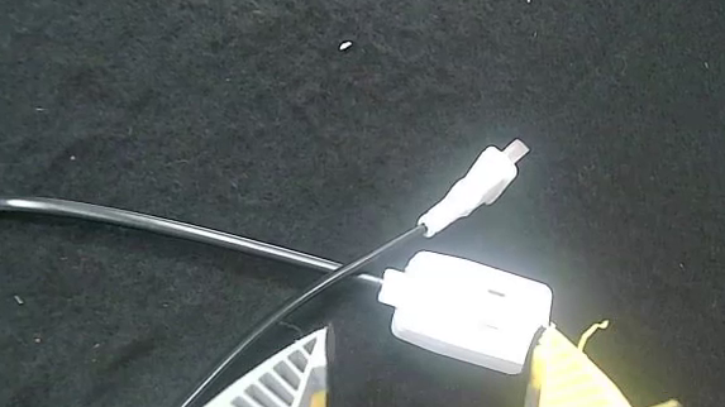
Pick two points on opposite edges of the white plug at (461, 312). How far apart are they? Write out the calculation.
True size: about 3.1 cm
Edges: (449, 355), (477, 263)
Size in pixels = sqrt((477 - 449)^2 + (355 - 263)^2) = 96 px
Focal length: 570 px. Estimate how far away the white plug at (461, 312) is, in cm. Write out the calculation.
Depth = focal length * true size / size in pixels = 570 * 3.1 / 96 = 18.4 cm
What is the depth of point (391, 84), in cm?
22.8
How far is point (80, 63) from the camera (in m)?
0.194
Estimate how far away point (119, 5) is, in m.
0.205
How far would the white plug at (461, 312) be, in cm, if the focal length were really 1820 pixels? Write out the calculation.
Depth = focal length * true size / size in pixels = 1820 * 3.1 / 96 = 58.8 cm
